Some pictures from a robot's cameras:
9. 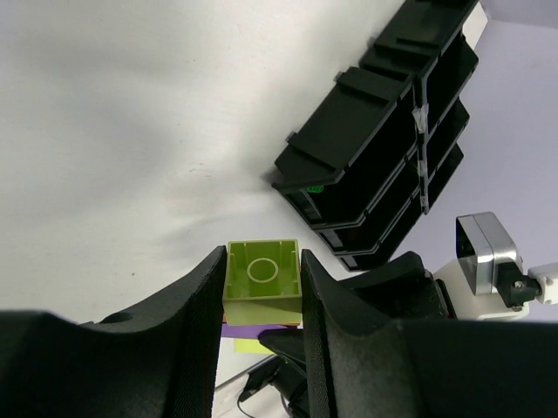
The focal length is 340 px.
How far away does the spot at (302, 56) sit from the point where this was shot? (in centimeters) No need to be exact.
33 centimetres.

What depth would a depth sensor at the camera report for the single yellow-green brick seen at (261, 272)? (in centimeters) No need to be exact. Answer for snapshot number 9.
Around 14 centimetres.

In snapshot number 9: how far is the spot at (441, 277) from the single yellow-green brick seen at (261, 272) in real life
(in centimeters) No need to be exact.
Around 17 centimetres.

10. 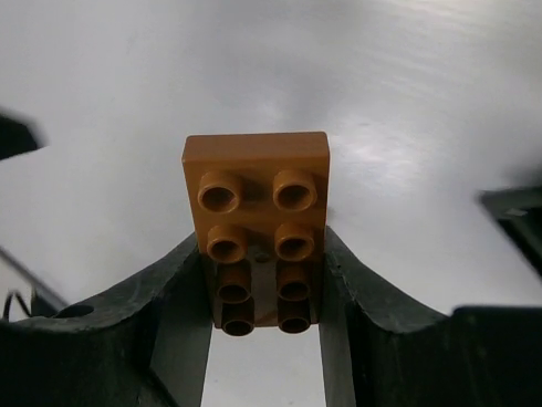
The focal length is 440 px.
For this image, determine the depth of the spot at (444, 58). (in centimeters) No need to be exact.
It's 24 centimetres away.

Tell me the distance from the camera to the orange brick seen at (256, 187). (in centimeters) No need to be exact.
Maybe 10 centimetres.

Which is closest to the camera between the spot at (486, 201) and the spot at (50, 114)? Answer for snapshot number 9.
The closer one is the spot at (50, 114).

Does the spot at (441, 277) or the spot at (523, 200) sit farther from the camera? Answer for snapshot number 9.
The spot at (523, 200).

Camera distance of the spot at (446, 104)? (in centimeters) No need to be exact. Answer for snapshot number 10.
About 25 centimetres from the camera.

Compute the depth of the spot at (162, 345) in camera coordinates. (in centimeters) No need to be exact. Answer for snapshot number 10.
It's 8 centimetres away.

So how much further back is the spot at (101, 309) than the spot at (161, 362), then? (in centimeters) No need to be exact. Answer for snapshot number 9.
The spot at (101, 309) sits 24 centimetres further back.

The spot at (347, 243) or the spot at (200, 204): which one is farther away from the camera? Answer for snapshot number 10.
The spot at (347, 243) is deeper.

